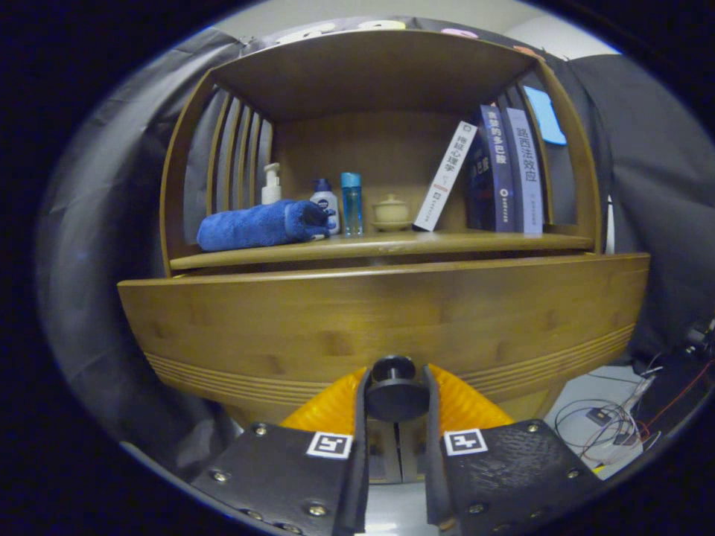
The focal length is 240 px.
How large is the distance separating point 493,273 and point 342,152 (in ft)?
1.785

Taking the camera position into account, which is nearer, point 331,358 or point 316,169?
point 331,358

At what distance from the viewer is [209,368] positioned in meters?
0.156

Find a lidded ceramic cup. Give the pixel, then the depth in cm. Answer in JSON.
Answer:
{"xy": [391, 212], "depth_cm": 45.2}

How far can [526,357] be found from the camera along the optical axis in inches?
5.18

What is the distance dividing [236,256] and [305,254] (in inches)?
3.17

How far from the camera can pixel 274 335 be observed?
142 mm

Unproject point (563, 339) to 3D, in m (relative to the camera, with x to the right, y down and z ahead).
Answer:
(0.152, 0.061, 0.127)

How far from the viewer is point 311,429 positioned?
0.074 meters

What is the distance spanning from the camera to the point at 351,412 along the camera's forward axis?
8.8cm

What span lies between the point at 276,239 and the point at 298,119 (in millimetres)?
476

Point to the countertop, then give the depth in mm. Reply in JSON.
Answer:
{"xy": [512, 241], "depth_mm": 208}

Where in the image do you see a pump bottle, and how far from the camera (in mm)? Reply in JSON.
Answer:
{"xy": [270, 184], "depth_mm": 464}

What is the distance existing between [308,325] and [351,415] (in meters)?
0.067

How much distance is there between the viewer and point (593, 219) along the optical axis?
0.187 meters

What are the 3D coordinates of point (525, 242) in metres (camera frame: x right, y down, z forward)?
(0.170, -0.033, 0.206)

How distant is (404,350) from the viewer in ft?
0.446

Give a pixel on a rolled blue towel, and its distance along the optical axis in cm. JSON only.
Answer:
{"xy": [263, 225], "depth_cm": 27.8}

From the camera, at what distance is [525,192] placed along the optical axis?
28.3 centimetres

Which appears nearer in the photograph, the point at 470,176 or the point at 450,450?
the point at 450,450

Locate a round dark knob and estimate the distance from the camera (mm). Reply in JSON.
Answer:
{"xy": [394, 388], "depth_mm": 102}

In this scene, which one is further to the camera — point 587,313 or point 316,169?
point 316,169
